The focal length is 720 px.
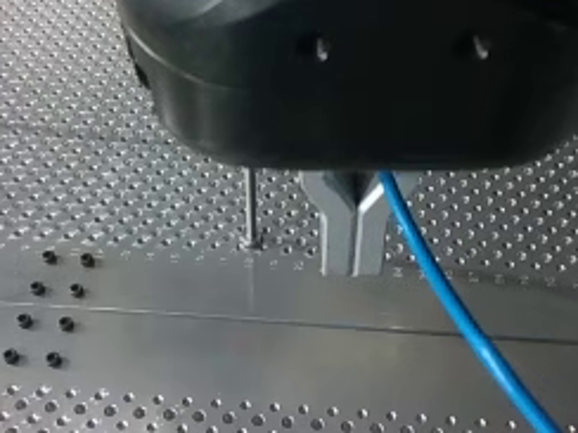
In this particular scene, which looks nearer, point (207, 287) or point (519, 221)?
point (207, 287)

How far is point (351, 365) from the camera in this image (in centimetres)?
51.7

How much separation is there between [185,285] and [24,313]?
119 millimetres

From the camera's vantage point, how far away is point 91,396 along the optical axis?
1.631 feet

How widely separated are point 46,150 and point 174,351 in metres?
0.251

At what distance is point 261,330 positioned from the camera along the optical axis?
0.536 metres

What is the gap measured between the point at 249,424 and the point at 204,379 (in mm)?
47

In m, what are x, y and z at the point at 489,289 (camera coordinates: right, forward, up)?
(0.157, 0.564, -0.058)

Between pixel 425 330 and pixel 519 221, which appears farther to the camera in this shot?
pixel 519 221

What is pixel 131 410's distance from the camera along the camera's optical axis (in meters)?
0.491

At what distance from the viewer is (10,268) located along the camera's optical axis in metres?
0.569

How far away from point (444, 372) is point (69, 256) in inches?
11.97

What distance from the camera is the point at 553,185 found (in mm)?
644

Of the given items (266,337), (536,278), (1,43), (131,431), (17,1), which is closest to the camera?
(131,431)

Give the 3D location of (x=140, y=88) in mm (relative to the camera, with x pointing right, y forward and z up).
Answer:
(-149, 725, 128)

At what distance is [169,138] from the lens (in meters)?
0.674

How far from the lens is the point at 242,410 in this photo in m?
0.493

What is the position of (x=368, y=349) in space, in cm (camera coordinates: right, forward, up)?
(5.8, 52.7, -9.8)

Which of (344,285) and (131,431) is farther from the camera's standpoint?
(344,285)

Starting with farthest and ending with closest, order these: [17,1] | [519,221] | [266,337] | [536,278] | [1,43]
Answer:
[17,1]
[1,43]
[519,221]
[536,278]
[266,337]

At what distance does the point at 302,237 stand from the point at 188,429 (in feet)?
0.613

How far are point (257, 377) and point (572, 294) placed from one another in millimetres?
256

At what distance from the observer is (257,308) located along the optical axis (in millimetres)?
549
